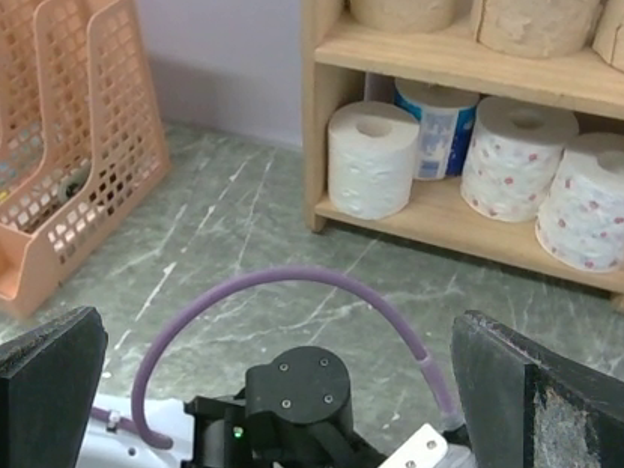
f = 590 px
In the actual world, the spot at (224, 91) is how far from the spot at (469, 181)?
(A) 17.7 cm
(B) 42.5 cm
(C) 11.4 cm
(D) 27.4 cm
B
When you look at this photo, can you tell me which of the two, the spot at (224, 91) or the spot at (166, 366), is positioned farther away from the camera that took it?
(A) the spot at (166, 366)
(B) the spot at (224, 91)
B
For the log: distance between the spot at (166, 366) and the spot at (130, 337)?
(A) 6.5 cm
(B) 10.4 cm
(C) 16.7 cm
A
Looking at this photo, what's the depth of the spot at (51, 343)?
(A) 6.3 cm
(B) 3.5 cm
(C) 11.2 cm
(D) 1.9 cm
C
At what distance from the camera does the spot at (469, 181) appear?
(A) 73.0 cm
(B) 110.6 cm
A
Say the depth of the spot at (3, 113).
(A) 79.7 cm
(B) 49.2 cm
A
